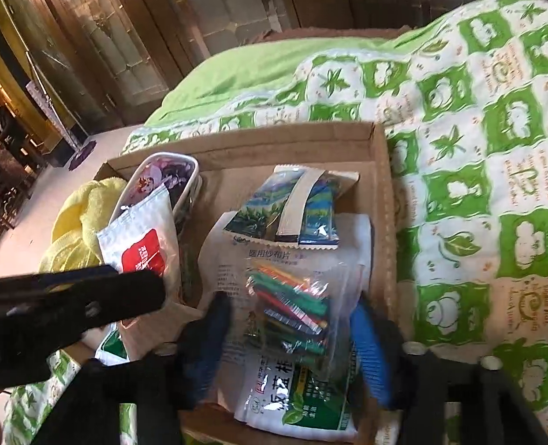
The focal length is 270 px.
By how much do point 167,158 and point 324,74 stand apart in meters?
0.160

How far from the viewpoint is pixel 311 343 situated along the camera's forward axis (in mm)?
122

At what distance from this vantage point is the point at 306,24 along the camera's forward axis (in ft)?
2.468

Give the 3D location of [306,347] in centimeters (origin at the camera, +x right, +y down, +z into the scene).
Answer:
(1.5, 6.1, 12.2)

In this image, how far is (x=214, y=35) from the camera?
93.8cm

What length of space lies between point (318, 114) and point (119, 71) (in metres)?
1.685

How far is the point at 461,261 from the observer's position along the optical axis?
0.414 feet

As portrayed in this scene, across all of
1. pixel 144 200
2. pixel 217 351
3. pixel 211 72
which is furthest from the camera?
pixel 211 72

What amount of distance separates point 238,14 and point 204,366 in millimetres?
1139

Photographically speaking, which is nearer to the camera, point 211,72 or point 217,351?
point 217,351

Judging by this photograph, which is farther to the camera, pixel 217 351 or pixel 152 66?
pixel 152 66

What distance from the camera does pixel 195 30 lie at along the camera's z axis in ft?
3.070

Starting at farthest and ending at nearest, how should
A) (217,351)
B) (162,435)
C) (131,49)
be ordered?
(131,49) → (217,351) → (162,435)

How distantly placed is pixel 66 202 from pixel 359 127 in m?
0.260

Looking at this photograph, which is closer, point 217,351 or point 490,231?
point 217,351

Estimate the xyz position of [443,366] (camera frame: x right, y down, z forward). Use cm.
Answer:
(5.4, 4.6, 6.6)

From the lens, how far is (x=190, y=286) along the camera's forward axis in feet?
0.612

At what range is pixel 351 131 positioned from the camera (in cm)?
18.6

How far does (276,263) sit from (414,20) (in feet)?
2.951

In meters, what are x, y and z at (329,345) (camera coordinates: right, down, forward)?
(0.027, 0.060, 0.120)

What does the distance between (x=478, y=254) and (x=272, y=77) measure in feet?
0.880

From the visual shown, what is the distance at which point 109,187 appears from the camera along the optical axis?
22.2 centimetres

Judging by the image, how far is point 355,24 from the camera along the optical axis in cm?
68.5
